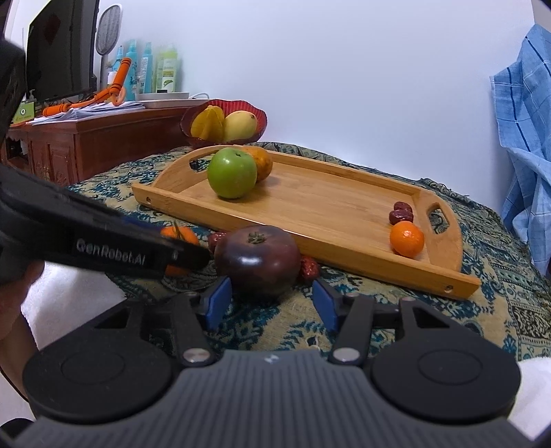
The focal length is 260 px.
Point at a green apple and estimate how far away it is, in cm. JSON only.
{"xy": [232, 168], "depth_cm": 28.1}
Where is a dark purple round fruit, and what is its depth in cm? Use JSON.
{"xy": [259, 258], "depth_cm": 17.5}
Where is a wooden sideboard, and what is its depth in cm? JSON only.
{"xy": [65, 153], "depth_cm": 43.5}
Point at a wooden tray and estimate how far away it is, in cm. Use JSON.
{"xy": [335, 209], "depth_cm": 31.4}
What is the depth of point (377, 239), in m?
0.26
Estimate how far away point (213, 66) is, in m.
0.79
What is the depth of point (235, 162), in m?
0.28
